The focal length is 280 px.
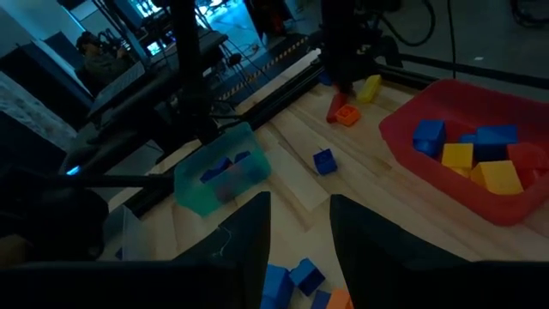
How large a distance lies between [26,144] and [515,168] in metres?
4.469

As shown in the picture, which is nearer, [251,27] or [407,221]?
[407,221]

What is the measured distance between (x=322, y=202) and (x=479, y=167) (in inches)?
8.05

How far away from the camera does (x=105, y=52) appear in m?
3.330

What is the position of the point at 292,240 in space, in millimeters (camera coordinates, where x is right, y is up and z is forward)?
(24, -123, 404)

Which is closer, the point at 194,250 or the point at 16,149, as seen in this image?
the point at 194,250

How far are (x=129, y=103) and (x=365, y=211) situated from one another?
38.17 inches

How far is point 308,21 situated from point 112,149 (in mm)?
3349

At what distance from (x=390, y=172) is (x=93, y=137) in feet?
3.377

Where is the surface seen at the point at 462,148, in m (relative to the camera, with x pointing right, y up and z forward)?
(0.228, 0.010, 0.339)

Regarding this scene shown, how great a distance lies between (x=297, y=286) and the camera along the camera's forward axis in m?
0.321

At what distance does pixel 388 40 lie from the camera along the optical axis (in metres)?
0.601

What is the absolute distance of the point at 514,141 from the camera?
313 mm

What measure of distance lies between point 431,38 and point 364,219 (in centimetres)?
249.7

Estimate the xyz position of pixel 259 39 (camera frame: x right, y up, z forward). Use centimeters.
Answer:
(-23.0, 155.5, 369.3)

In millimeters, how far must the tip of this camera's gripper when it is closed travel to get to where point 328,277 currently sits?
272

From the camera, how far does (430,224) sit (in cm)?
32.7

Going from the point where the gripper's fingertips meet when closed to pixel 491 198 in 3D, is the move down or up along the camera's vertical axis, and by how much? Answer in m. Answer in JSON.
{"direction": "down", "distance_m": 0.022}

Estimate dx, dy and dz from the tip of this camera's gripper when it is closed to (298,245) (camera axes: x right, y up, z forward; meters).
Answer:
(0.020, -0.108, 0.285)

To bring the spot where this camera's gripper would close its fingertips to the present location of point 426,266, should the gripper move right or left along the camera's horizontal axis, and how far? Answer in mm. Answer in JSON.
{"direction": "right", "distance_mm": 19}

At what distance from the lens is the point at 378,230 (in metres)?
0.073

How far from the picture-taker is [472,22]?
6.580 feet

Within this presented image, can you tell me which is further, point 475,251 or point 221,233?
point 475,251

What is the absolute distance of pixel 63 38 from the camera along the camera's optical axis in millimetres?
3642

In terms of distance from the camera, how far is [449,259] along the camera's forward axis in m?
0.059

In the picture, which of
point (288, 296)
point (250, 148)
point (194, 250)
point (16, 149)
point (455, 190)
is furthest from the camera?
point (16, 149)

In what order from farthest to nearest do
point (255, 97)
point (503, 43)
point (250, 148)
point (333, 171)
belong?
point (503, 43)
point (255, 97)
point (250, 148)
point (333, 171)
